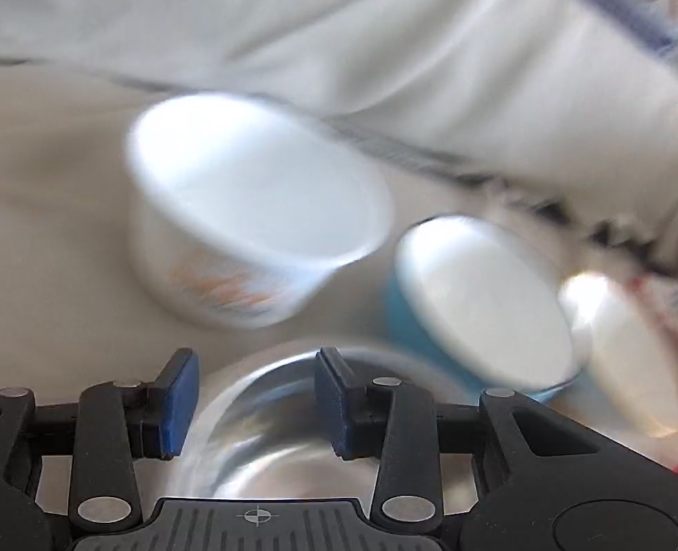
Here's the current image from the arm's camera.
Q1. What distance is there between the spot at (451, 369) and the spot at (214, 277)? Answer in inches.
A1. About 5.2 inches.

Q2. Length of the straight line joining the spot at (550, 244) and the spot at (539, 103)? Answer in inches.
A2. About 6.9 inches.

Q3. Now determine: the spot at (4, 87) or the spot at (94, 345), which is farther from the camera?
A3. The spot at (4, 87).

Q4. Which of the two, the spot at (550, 244) or the spot at (214, 277), is further from the camera?
A4. The spot at (550, 244).

Q5. Give me the direct distance from the spot at (439, 32) to the spot at (4, 87). Answer in inches.
A5. About 17.4 inches.

